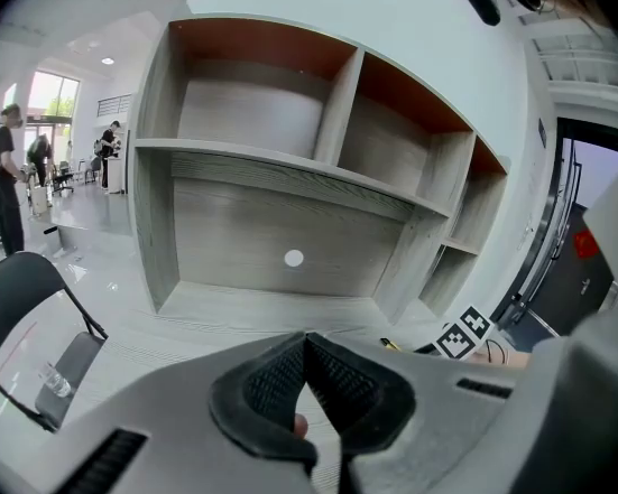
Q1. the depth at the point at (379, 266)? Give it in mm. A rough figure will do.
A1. 510 mm.

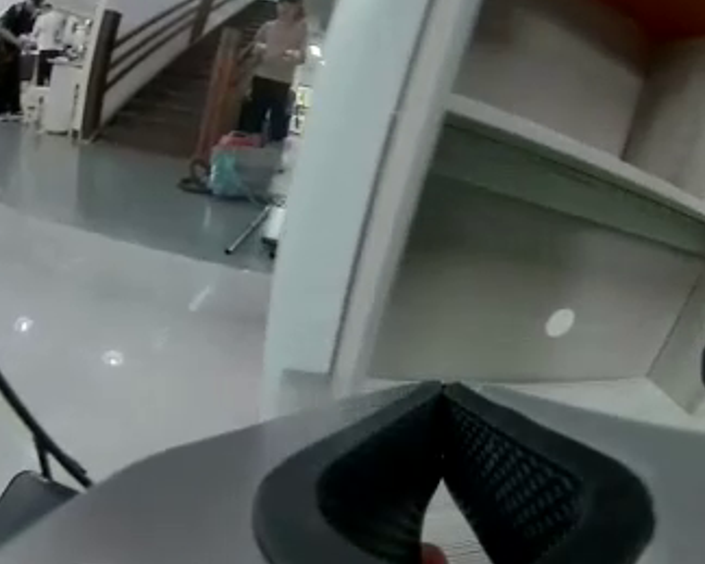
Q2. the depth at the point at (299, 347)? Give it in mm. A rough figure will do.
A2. 440 mm.

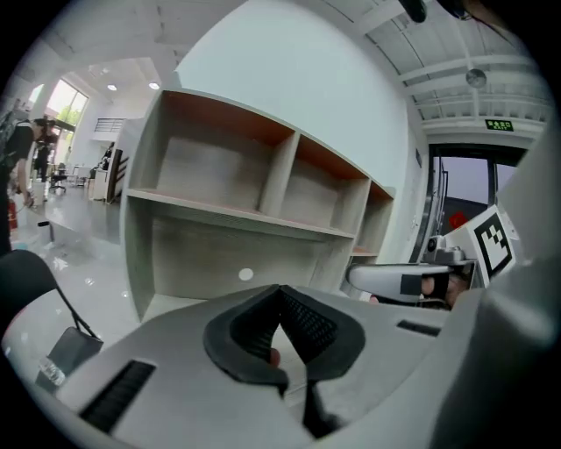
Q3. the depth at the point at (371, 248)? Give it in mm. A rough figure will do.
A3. 568 mm.

